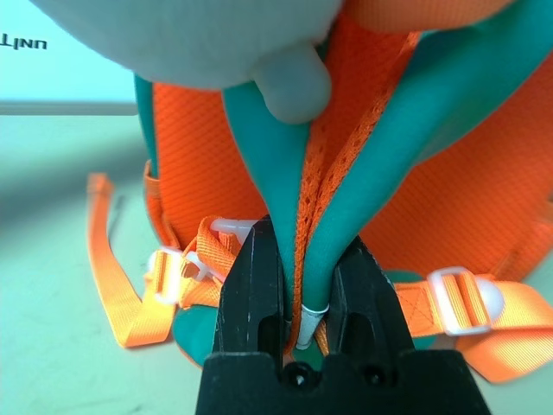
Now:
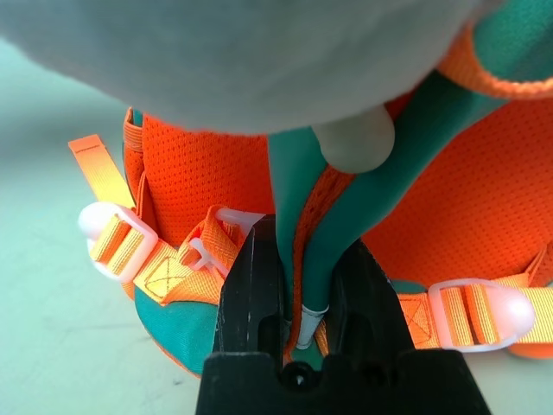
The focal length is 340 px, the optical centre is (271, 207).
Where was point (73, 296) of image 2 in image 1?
[76, 395]
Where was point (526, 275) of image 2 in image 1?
hidden
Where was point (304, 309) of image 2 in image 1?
moved
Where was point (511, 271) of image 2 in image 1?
hidden
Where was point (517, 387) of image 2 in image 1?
out of view
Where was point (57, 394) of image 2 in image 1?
out of view
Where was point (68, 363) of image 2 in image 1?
out of view
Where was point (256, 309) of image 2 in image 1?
on the gripper
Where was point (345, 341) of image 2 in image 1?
on the gripper
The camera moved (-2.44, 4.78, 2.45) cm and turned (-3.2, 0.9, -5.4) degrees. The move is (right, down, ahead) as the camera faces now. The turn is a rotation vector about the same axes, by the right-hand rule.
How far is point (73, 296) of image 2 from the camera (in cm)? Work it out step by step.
Same point in image 1: (76, 395)
Lens distortion: small
Without the rotation = (76, 395) rotated by (3.2, -0.9, 5.4) degrees = (59, 354)
Shift in y = 354 − 296 = 58 px
Pixels from centre = 354 − 207 = 147 px
Depth = (focal length × move down − pixels from centre × move ahead) / shift = (340 × 4.78 − 147 × 2.45) / 58 = (1625.2 − 360.15) / 58 = 1265.05 / 58 = 21.8 cm
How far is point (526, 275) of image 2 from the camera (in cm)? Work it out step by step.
Same point in image 1: hidden, so can't triangulate
Estimated depth ≈ 13.2 cm
